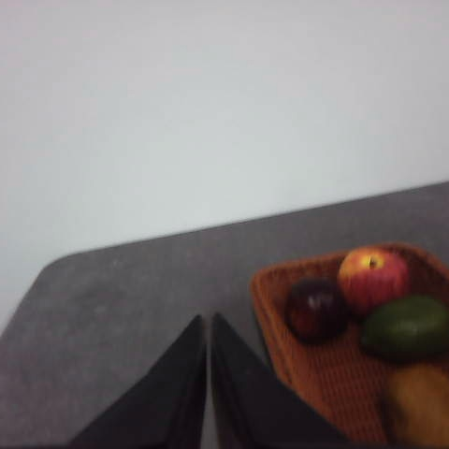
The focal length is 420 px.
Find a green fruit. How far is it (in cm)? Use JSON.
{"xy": [412, 327], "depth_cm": 36.5}
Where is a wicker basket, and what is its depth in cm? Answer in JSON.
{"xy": [331, 374], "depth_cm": 38.8}
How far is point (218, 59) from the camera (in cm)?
66.7
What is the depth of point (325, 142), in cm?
73.6
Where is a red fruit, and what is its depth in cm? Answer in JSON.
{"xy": [373, 278], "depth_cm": 41.0}
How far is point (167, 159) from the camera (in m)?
0.720
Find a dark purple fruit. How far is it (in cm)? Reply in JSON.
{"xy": [315, 306], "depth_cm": 40.5}
